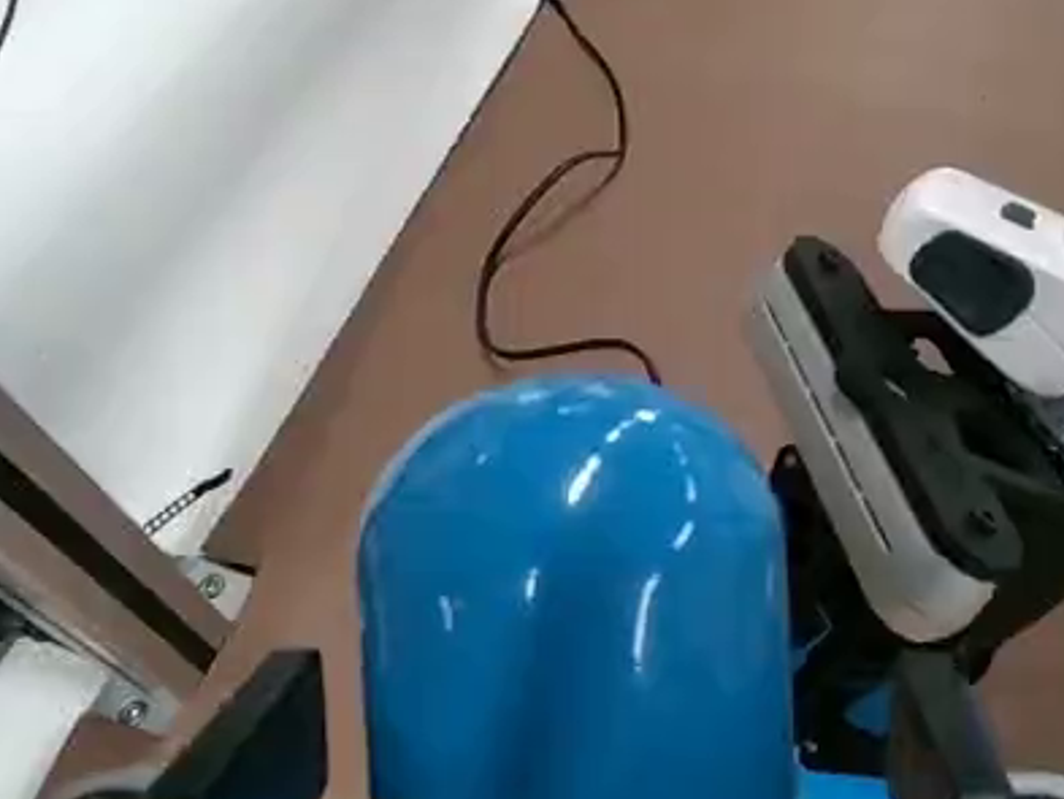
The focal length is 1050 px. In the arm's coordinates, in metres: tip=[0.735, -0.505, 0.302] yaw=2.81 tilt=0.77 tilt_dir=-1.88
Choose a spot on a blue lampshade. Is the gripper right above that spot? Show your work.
Blue lampshade: pixel (578, 673)
Spot straight below the gripper: (612, 674)
Offset right in the picture: about 0.000 m
Offset up in the picture: about -0.013 m
Picture right, in the arm's axes = (cos(yaw), sin(yaw)) = (cos(2.81), sin(2.81)) = (-0.946, 0.326)
Picture up, in the arm's axes = (-sin(yaw), cos(yaw)) = (-0.326, -0.946)
Move = offset right * picture right + offset up * picture up = 0.000 * (-0.946, 0.326) + (-0.013) * (-0.326, -0.946) = (0.004, 0.012) m
Target = tip + move = (0.735, -0.505) + (0.004, 0.012) = (0.739, -0.493) m
Distance to move = sqrt(0.004^2 + 0.012^2) = 0.013 m
Lined up (within 0.02 m)? 0.013 < 0.02, so yes
